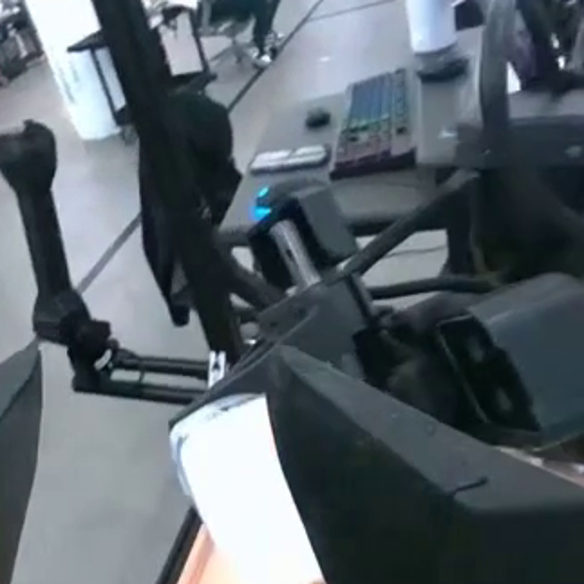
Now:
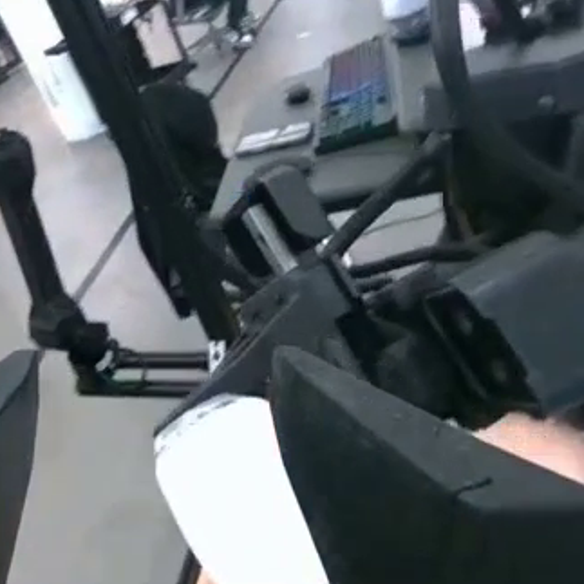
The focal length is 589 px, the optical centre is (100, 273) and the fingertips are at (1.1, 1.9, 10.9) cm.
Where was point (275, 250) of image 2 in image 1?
[301, 264]
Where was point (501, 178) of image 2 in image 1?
[525, 218]
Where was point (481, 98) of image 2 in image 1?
[516, 141]
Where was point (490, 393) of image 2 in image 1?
[492, 419]
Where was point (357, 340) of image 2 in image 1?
[369, 357]
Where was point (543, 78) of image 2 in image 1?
[573, 129]
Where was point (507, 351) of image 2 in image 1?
[514, 381]
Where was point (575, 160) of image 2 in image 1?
out of view
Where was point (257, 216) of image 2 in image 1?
[287, 230]
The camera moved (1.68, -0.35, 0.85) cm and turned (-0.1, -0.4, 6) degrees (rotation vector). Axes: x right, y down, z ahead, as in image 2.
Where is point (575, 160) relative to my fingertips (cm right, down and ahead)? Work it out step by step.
In image 1: out of view, so can't triangulate
Depth by eye ≈ 21.4 cm
Right of the camera ≈ 17.5 cm
Down from the camera ≈ -4.2 cm
From the fingertips = (right, down, depth) − fingertips = (17.5, -4.2, 21.4) − (1.1, 1.9, 10.9) = (16.4, -6.1, 10.5) cm
Between the fingers? no
